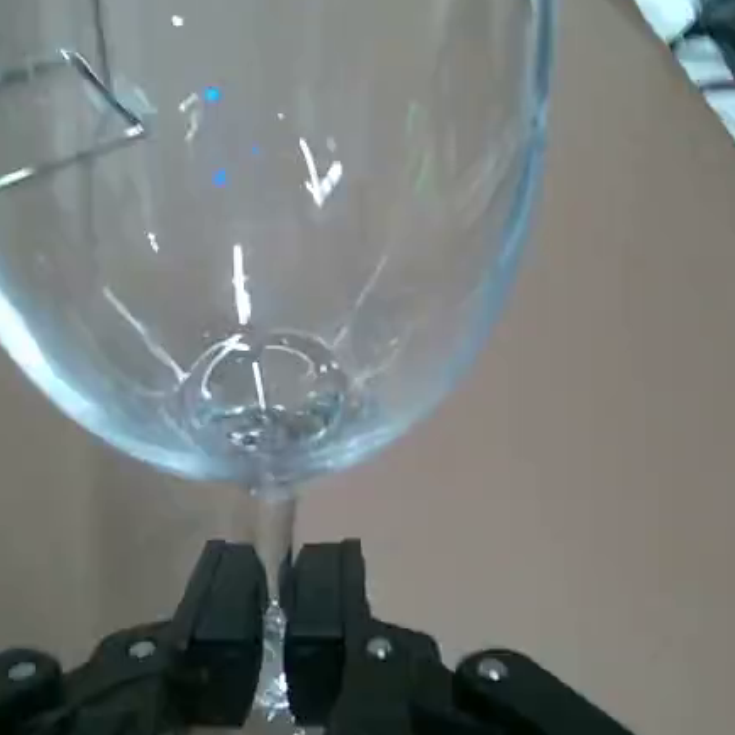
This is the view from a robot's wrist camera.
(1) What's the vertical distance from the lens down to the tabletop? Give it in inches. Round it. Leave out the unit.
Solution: 11
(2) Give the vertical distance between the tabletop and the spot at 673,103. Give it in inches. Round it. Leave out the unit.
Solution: 0
